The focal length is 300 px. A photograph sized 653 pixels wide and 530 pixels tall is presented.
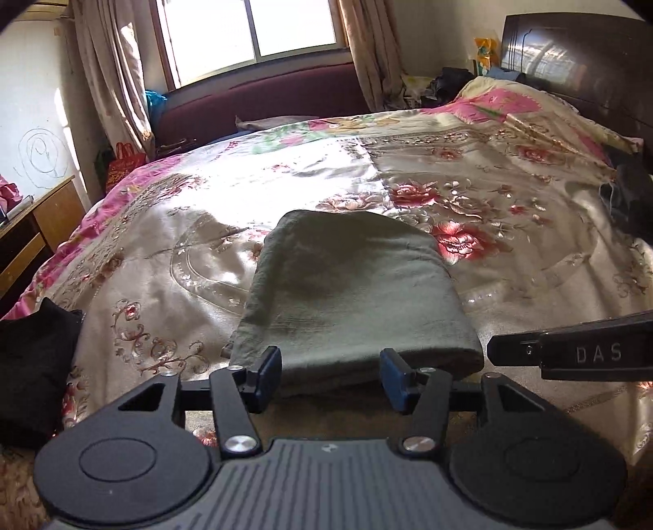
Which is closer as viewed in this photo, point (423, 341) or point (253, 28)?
point (423, 341)

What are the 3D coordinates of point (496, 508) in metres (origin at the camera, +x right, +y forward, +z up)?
(0.030, 0.037, -0.040)

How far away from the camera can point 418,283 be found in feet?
0.807

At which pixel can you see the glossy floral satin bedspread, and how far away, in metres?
[510, 261], 0.319 metres

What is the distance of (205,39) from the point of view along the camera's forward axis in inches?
66.95

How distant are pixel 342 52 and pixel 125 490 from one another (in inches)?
102.05

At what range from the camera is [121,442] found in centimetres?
5.1

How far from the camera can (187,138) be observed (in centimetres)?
189.1

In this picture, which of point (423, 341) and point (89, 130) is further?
point (89, 130)

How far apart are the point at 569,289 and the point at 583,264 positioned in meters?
0.067

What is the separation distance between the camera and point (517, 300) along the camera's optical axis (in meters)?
0.268

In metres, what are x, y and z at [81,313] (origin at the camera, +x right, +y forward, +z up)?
(-0.396, 0.371, -0.049)

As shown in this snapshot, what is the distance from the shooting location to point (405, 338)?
0.189m

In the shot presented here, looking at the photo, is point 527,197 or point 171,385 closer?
point 171,385

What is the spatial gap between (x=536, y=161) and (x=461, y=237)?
1.622 ft

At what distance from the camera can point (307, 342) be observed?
8.85 inches

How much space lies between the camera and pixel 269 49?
73.57 inches

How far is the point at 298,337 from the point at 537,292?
0.252 meters
